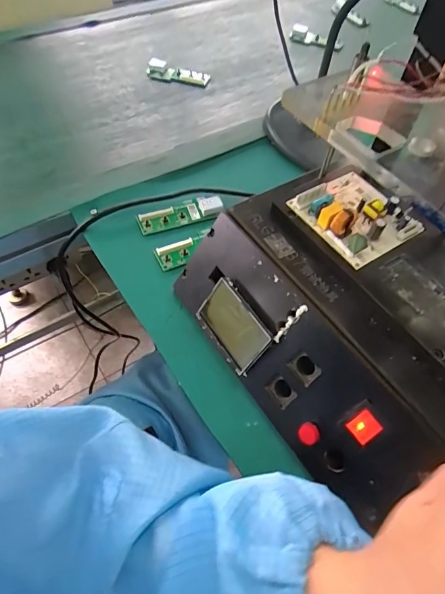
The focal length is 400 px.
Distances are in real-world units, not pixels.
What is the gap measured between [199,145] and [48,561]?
0.478 metres

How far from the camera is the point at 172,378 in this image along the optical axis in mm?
552

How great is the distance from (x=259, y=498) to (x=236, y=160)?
43.4 centimetres

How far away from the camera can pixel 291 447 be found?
32.7cm

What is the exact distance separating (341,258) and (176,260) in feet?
0.585

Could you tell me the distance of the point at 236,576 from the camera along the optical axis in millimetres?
183

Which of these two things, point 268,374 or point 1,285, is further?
point 1,285

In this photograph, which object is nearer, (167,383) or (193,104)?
(167,383)

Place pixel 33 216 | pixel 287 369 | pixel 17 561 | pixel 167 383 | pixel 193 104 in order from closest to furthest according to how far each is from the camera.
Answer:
1. pixel 17 561
2. pixel 287 369
3. pixel 33 216
4. pixel 167 383
5. pixel 193 104

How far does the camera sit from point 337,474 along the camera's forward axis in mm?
299

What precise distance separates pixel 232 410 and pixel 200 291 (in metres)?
0.115

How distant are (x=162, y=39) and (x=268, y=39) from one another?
197mm

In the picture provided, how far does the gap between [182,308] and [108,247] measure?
11.4 centimetres

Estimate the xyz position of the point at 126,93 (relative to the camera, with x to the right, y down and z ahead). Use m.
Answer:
(-0.150, -0.317, 0.624)

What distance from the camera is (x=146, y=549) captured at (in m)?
0.228

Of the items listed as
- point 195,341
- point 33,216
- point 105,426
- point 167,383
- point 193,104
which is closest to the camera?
point 105,426

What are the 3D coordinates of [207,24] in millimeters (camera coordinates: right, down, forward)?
(-28, -522, 767)

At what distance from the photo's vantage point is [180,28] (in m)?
0.778

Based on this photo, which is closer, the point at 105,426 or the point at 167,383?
the point at 105,426

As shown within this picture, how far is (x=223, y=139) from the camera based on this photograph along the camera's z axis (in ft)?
1.804

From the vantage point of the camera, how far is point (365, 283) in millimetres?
318

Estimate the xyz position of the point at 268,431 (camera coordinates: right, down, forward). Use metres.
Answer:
(0.039, 0.114, 0.339)

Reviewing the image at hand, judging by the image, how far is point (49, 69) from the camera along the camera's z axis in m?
0.699
